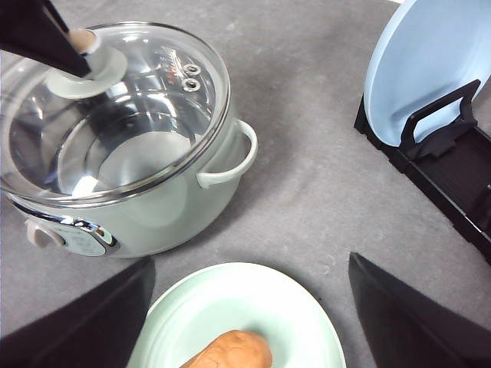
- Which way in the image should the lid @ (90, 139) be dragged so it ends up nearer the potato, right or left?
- right
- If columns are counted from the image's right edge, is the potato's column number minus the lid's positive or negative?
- negative
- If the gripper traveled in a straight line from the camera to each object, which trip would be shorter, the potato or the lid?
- the potato
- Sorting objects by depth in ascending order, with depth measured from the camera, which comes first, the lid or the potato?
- the potato
